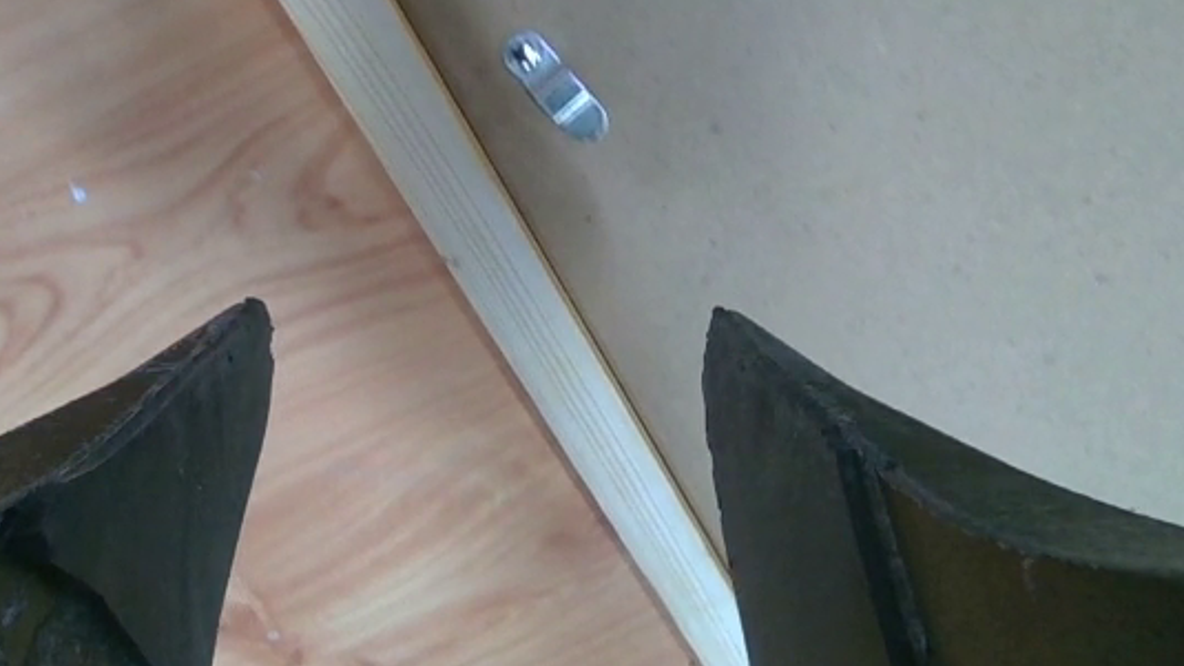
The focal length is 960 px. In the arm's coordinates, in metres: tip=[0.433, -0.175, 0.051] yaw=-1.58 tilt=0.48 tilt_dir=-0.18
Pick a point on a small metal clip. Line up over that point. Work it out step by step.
Small metal clip: at (569, 105)
Spot straight below the gripper: (472, 251)
Error right in the image ≈ 0.018 m
Error up in the image ≈ 0.025 m
Image right, in the arm's axes = (cos(yaw), sin(yaw)) = (cos(-1.58), sin(-1.58)) = (-0.009, -1.000)
Image up, in the arm's axes = (-sin(yaw), cos(yaw)) = (1.000, -0.009)
Move = error right × image right + error up × image up = 0.018 × (-0.009, -1.000) + 0.025 × (1.000, -0.009) = (0.025, -0.018) m
Target = tip + move = (0.433, -0.175) + (0.025, -0.018) = (0.458, -0.193) m
Length of the move = √(0.025² + (-0.018)²) = 0.031 m
Lined up before the move (within 0.02 m)? 0.031 ≥ 0.02, so no
